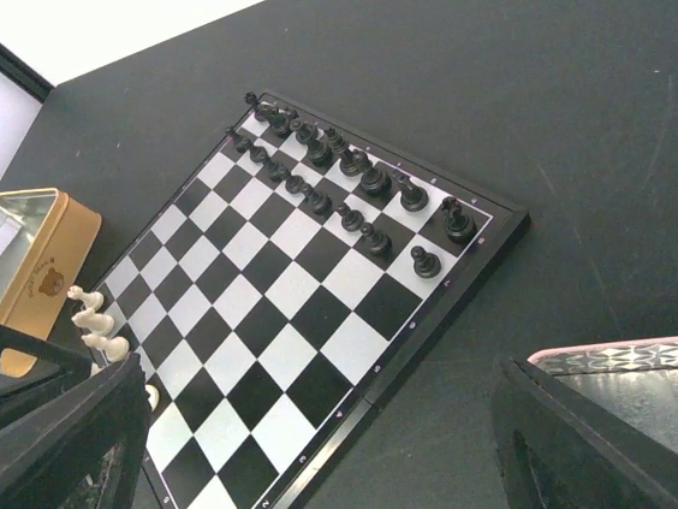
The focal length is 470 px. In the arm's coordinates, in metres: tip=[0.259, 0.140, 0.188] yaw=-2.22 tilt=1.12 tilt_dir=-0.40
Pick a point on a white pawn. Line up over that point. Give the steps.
White pawn: at (114, 349)
Going straight down, the gripper lands at: (485, 477)
Error right in the image ~ -0.254 m
Error up in the image ~ 0.096 m
Image right, in the arm's axes = (cos(yaw), sin(yaw)) = (cos(-2.22), sin(-2.22)) = (-0.605, -0.797)
Image up, in the arm's axes = (-sin(yaw), cos(yaw)) = (0.797, -0.605)
Move = error right * image right + error up * image up = -0.254 * (-0.605, -0.797) + 0.096 * (0.797, -0.605) = (0.230, 0.144) m
Goal = tip + move = (0.259, 0.140) + (0.230, 0.144) = (0.489, 0.284) m
Distance to move = sqrt(0.230**2 + 0.144**2) = 0.271 m
Lined up to begin with (within 0.02 m)? 0.271 >= 0.02, so no
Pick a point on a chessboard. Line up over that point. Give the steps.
Chessboard: at (278, 299)
Going straight down, the gripper lands at: (485, 477)
Error right in the image ~ -0.112 m
Error up in the image ~ 0.112 m
Image right, in the arm's axes = (cos(yaw), sin(yaw)) = (cos(-2.22), sin(-2.22)) = (-0.605, -0.797)
Image up, in the arm's axes = (-sin(yaw), cos(yaw)) = (0.797, -0.605)
Move = error right * image right + error up * image up = -0.112 * (-0.605, -0.797) + 0.112 * (0.797, -0.605) = (0.157, 0.022) m
Goal = tip + move = (0.259, 0.140) + (0.157, 0.022) = (0.416, 0.162) m
Distance to move = sqrt(0.157**2 + 0.022**2) = 0.159 m
Lined up to begin with (within 0.02 m)? 0.159 >= 0.02, so no
